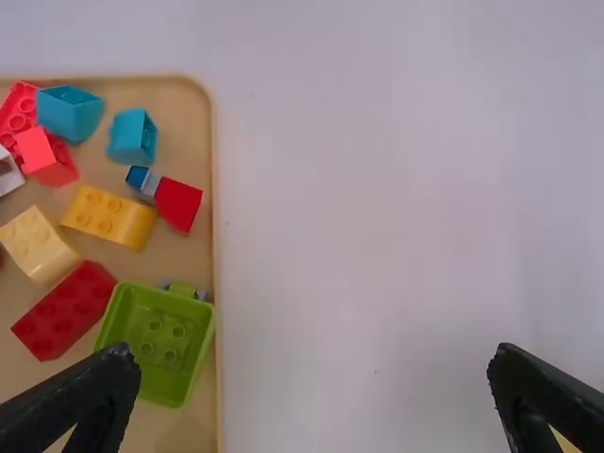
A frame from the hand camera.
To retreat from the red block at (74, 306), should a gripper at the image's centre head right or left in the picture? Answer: right
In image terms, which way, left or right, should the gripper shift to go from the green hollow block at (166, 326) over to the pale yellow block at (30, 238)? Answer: left
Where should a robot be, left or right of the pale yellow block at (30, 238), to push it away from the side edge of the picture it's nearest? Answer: left
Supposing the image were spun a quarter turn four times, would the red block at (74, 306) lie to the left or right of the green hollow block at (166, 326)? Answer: left
